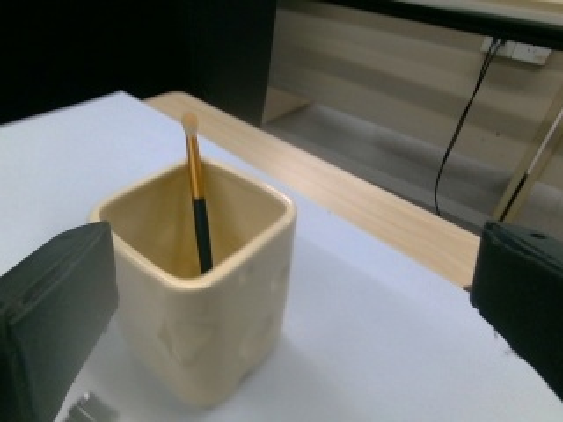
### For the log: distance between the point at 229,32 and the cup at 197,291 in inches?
44.6

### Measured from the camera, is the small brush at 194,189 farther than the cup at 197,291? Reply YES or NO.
YES

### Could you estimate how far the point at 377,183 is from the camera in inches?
63.4

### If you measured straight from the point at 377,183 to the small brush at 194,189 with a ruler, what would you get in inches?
57.8

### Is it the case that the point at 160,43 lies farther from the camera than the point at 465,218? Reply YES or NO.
NO

